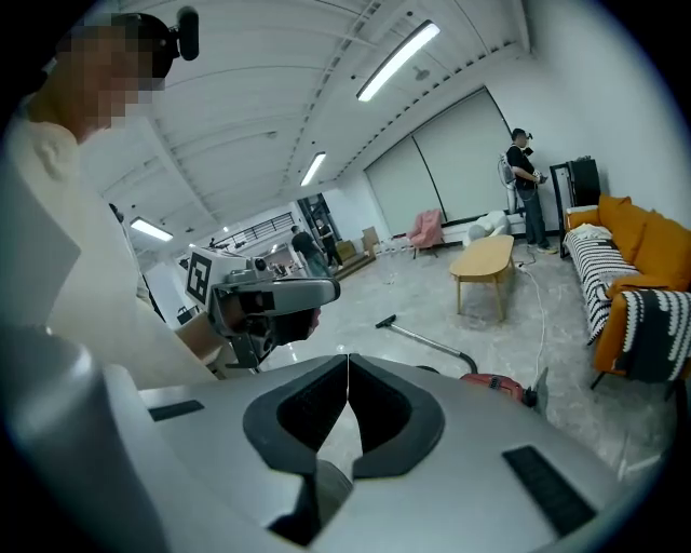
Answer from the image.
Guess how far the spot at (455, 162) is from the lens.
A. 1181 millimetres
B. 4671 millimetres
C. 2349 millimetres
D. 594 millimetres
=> C
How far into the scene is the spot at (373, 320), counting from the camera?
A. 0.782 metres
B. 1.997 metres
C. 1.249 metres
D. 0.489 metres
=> B
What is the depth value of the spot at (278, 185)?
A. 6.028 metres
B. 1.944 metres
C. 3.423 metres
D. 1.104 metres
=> C
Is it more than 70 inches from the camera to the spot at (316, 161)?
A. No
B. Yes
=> B
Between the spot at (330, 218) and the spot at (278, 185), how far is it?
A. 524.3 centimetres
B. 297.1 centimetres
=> B
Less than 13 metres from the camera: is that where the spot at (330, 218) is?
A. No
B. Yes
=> B
